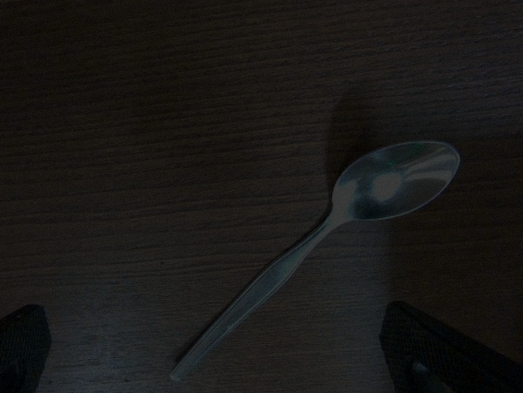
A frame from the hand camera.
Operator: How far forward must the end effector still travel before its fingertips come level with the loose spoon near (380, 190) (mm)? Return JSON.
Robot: {"value_mm": 35}
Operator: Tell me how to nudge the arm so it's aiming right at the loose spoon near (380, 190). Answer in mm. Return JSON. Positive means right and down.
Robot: {"right_mm": 55, "down_mm": -23}
